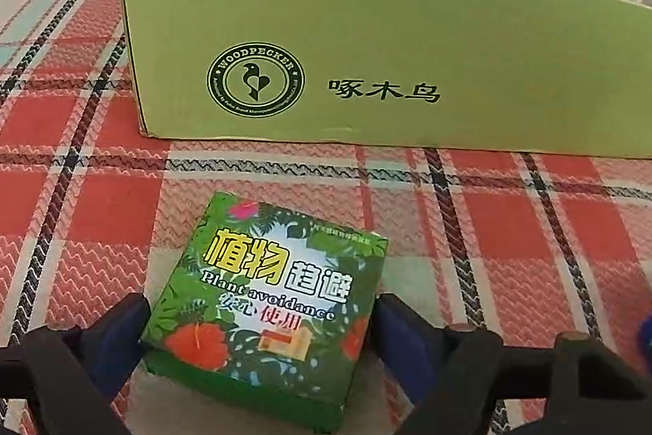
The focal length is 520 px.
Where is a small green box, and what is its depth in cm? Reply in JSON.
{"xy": [258, 320], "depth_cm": 13.4}
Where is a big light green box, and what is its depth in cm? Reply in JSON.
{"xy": [539, 64], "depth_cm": 18.2}
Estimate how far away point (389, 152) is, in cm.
21.6
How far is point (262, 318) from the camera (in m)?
0.135
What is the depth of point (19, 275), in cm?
16.9
